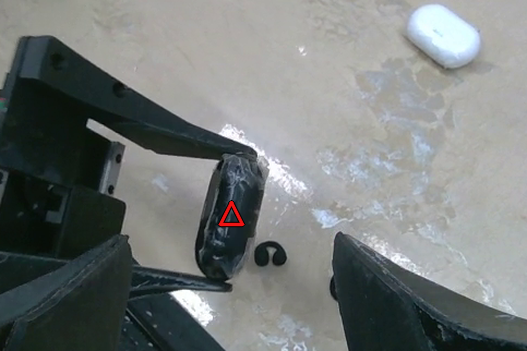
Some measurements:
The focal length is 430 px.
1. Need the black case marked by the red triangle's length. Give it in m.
close to 0.064 m
